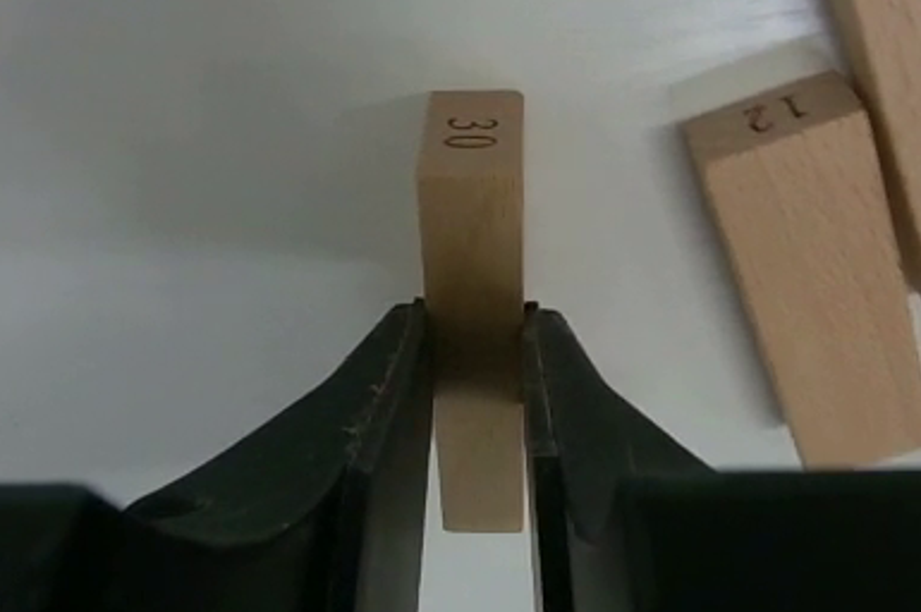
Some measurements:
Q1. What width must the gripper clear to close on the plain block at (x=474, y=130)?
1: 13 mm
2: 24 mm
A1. 1

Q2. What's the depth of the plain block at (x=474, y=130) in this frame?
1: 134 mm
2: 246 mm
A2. 1

